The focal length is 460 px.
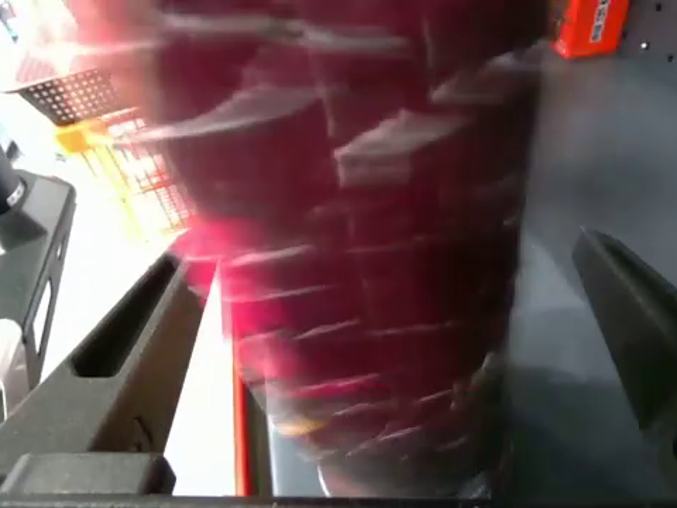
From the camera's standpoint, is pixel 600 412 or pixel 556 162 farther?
pixel 556 162

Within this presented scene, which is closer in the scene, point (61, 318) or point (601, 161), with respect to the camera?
point (601, 161)

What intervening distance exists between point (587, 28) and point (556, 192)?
0.527 ft

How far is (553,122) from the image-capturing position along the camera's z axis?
293 mm

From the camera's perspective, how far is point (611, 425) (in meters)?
0.16

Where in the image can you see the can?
(368, 254)

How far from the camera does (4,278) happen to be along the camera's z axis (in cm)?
43.2

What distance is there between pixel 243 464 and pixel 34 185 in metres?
0.48

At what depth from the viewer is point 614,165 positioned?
9.91 inches

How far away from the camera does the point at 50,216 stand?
49.9cm

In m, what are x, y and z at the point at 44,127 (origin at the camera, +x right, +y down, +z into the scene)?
(-0.477, -0.206, 0.780)

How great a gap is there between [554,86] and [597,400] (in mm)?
243

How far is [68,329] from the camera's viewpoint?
0.43 meters

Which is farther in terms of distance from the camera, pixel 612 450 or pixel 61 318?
pixel 61 318

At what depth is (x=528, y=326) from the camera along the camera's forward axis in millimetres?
191

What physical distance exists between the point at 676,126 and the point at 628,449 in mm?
205

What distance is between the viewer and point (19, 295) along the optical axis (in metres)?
0.42

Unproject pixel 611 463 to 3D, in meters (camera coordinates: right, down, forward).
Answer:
(0.094, 0.072, 0.153)
